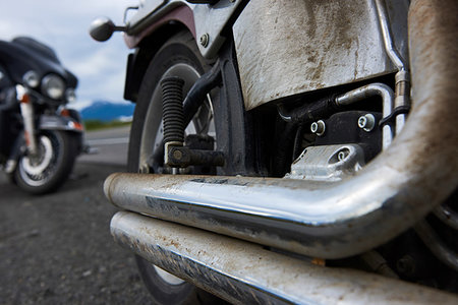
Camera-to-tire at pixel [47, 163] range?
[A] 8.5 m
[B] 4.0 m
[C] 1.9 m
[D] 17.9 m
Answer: B
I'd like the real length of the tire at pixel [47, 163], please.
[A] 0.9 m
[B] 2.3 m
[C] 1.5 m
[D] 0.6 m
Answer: D
